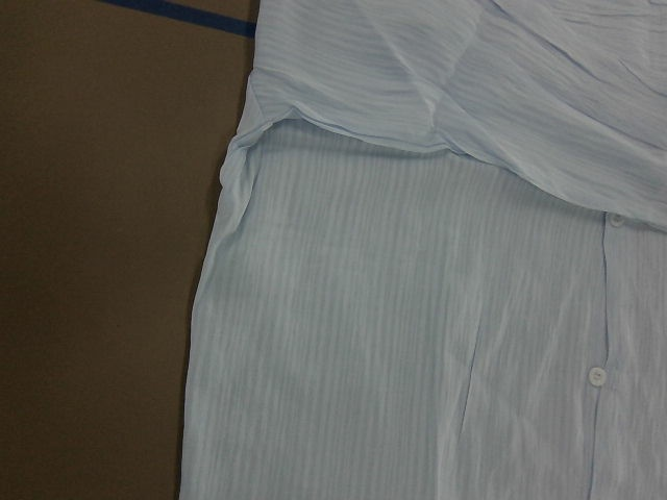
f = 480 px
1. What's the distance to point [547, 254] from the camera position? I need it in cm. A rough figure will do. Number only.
32
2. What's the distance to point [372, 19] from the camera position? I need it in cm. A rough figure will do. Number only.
31
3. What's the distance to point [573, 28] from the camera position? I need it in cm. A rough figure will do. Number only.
35
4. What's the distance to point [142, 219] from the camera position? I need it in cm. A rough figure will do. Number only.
27
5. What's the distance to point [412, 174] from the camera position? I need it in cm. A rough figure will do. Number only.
31
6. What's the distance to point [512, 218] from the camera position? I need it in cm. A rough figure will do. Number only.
32
